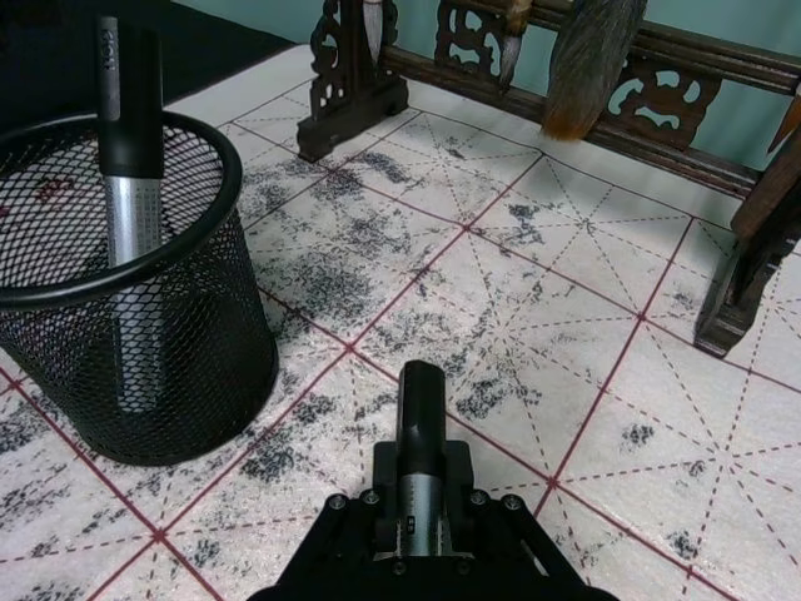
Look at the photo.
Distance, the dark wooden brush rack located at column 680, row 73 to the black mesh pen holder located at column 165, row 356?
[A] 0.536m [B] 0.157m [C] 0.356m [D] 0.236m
D
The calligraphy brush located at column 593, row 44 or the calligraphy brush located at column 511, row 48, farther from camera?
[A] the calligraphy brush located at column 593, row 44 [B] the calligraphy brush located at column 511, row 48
B
